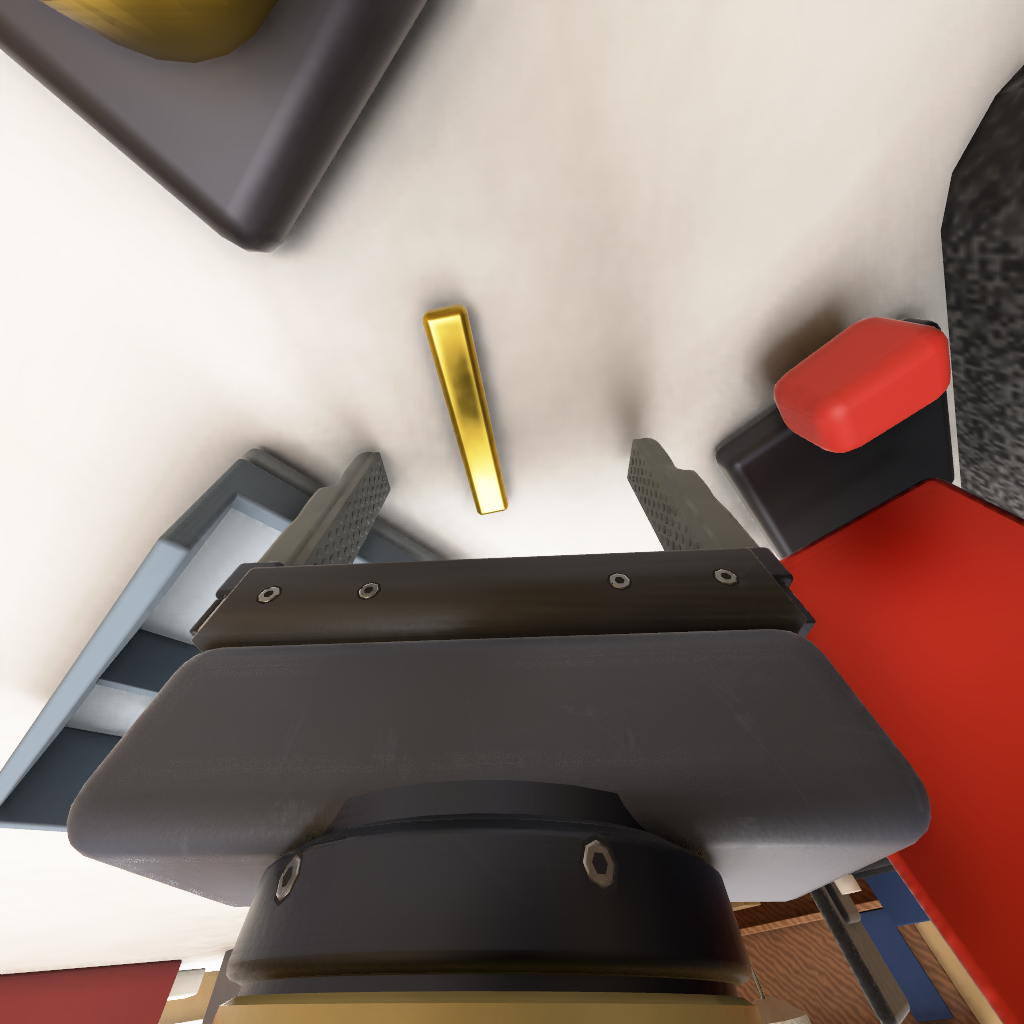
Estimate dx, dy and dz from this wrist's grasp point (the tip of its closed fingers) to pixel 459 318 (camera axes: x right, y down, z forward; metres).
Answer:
(-0.015, -0.045, -0.039)

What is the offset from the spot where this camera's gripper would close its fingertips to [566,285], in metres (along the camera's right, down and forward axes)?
(0.022, -0.061, -0.033)

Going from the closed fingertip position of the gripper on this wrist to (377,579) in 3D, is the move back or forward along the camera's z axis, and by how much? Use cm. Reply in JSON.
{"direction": "back", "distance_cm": 8.7}

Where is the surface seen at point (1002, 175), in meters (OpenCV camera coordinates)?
(0.154, -0.106, 0.113)

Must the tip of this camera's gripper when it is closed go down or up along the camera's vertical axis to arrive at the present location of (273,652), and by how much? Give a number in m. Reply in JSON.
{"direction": "down", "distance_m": 0.045}

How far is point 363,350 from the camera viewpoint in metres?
0.135

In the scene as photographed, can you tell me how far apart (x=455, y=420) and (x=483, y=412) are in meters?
0.012

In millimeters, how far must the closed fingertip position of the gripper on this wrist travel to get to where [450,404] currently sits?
37

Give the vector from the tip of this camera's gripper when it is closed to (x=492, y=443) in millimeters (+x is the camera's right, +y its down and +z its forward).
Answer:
(-6, -8, -9)

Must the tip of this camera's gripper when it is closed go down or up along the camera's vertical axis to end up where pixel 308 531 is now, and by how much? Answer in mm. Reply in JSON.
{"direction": "down", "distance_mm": 27}

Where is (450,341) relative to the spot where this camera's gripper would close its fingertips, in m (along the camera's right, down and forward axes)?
(-0.019, -0.039, -0.035)

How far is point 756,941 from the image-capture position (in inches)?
99.23

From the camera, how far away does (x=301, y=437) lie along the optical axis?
15.2 cm

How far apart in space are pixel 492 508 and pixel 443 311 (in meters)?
0.085

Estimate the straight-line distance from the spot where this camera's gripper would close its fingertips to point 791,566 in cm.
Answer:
14.1

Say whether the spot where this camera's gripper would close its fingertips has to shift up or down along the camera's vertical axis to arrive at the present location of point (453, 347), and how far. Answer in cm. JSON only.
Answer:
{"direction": "up", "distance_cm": 3.8}

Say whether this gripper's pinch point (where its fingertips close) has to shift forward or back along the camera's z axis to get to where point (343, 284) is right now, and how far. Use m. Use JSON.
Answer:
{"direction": "back", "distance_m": 0.041}

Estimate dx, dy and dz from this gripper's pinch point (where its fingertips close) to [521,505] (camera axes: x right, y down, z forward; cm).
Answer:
(0.8, 1.8, 2.4)

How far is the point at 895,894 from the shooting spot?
1942 mm
